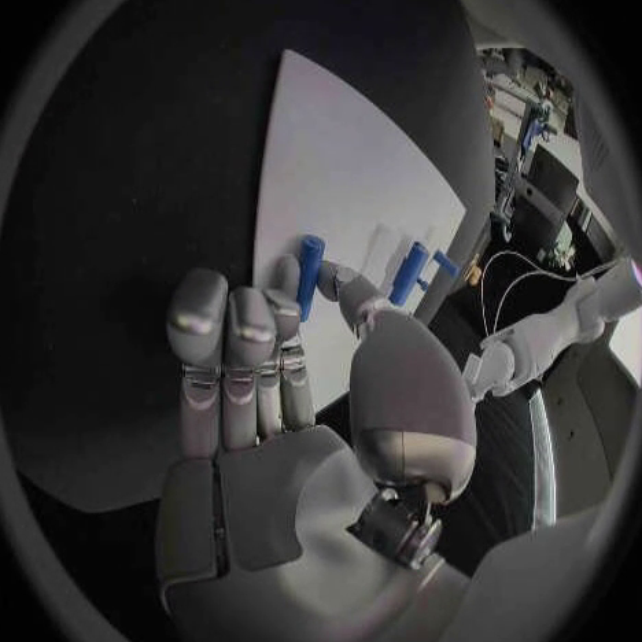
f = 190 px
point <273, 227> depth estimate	97 millimetres
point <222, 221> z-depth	82 millimetres
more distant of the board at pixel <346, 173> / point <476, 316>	point <476, 316>
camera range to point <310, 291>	122 millimetres
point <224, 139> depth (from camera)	61 millimetres
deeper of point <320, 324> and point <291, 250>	point <320, 324>
